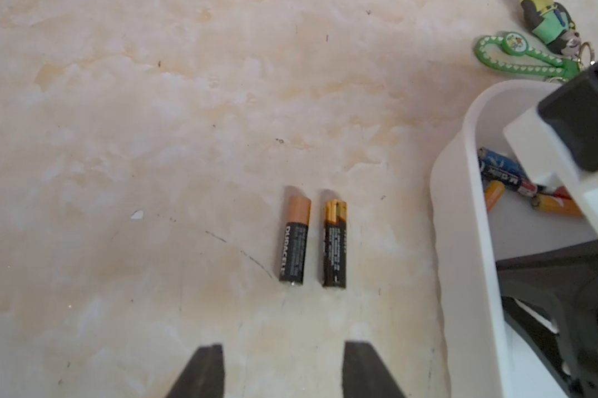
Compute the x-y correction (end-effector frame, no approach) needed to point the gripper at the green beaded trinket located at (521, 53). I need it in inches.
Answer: 8.1 inches to the right / 0.6 inches up
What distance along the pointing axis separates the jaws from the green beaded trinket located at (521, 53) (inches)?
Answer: Approx. 10.1 inches
